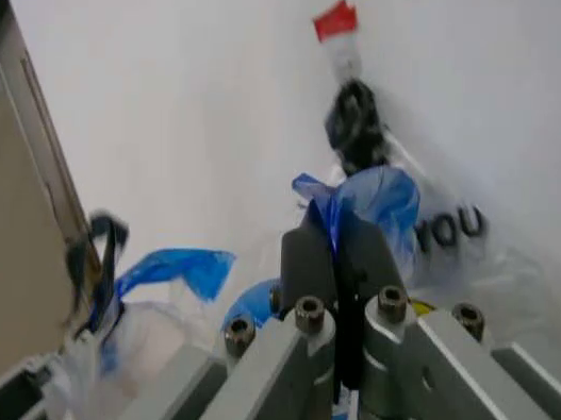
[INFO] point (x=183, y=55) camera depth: 60.9 cm
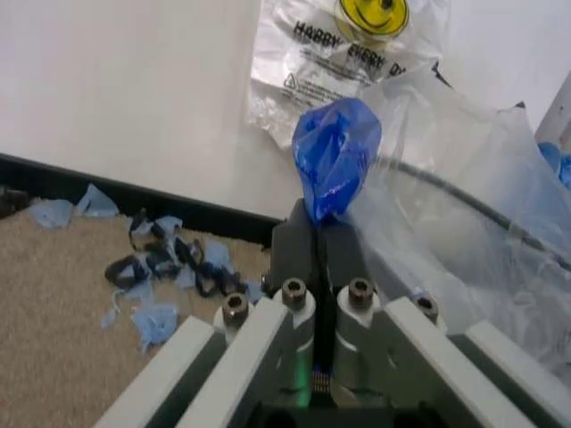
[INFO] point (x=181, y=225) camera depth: 54.0 cm
